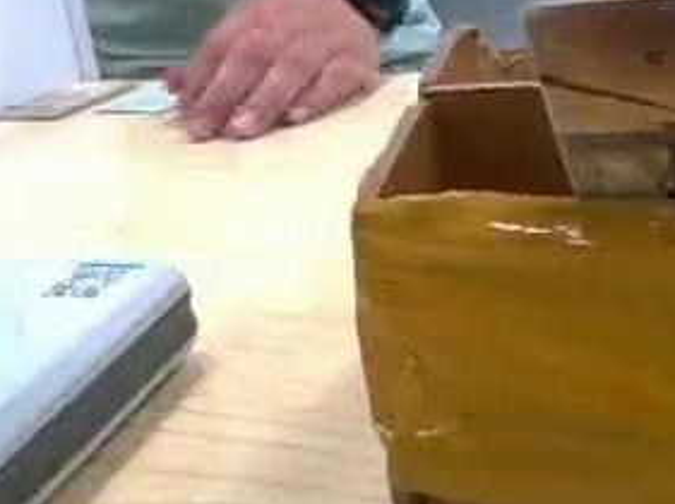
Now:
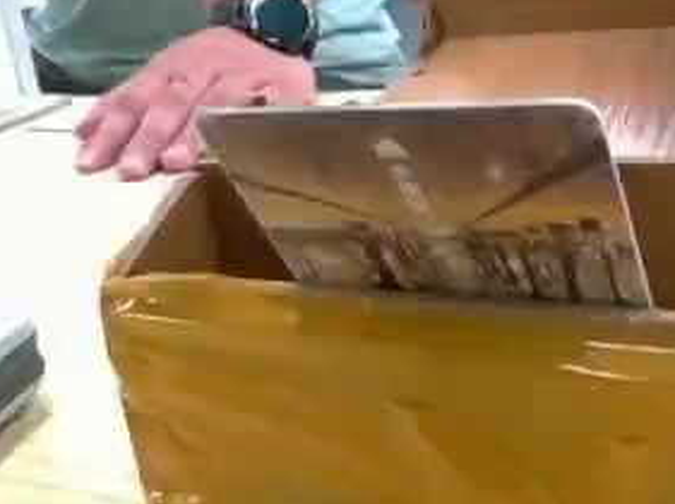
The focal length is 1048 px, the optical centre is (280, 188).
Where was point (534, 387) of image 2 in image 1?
out of view
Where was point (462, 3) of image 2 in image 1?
out of view
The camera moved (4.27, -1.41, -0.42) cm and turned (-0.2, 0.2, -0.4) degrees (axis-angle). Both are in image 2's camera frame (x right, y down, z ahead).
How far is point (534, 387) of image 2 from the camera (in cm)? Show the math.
In image 1: out of view, so can't triangulate
Depth ≈ 14.5 cm
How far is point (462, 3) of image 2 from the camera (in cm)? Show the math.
In image 1: out of view, so can't triangulate
Depth ≈ 29.5 cm
